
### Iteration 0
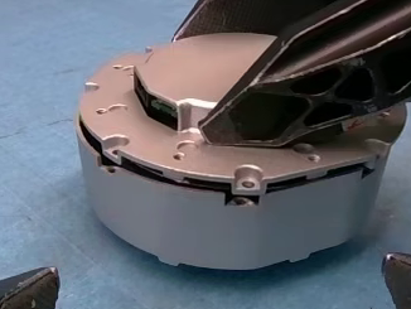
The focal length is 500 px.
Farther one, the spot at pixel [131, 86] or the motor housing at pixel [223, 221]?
The spot at pixel [131, 86]
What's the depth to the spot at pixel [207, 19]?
163 millimetres
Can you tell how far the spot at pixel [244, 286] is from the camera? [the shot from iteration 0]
135 millimetres
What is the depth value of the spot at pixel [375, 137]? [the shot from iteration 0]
127 millimetres

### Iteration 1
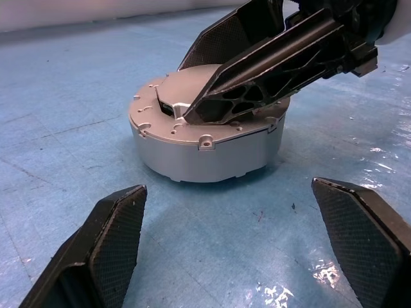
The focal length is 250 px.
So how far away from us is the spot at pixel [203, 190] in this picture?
141 millimetres
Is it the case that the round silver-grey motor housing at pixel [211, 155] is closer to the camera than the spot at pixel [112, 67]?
Yep
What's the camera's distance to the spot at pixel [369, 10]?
98 millimetres
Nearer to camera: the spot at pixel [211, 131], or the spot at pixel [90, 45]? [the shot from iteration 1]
The spot at pixel [211, 131]
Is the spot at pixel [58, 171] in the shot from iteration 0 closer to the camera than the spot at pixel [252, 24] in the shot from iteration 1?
Nope

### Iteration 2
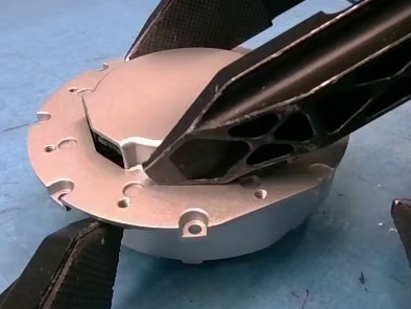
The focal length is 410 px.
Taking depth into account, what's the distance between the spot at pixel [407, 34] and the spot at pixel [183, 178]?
57 millimetres
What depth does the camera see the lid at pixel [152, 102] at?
113 millimetres
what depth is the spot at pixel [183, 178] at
100 millimetres

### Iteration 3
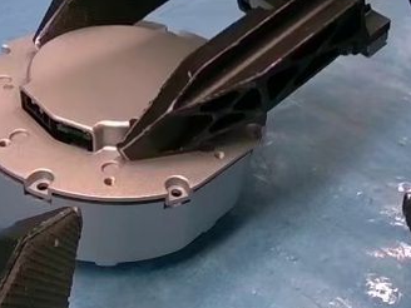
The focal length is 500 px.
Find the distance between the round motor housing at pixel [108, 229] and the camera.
130 millimetres
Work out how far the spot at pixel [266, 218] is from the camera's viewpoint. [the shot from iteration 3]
176 millimetres

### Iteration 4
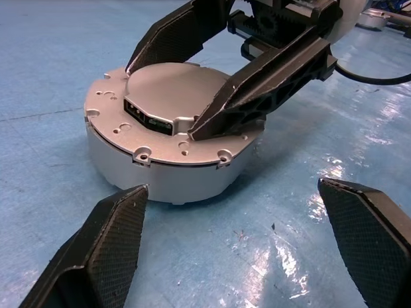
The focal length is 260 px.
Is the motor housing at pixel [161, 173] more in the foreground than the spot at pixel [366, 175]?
Yep
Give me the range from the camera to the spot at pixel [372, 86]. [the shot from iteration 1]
255 millimetres
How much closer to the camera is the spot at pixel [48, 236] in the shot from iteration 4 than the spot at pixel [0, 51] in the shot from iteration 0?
167 millimetres
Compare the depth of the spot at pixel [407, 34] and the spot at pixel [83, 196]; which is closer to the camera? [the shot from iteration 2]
The spot at pixel [407, 34]
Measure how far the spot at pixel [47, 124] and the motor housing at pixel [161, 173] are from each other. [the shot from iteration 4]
104 millimetres
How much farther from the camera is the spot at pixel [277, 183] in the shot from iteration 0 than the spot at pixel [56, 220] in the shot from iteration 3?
23 millimetres
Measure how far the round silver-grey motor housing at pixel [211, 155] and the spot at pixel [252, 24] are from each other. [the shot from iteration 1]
88 millimetres
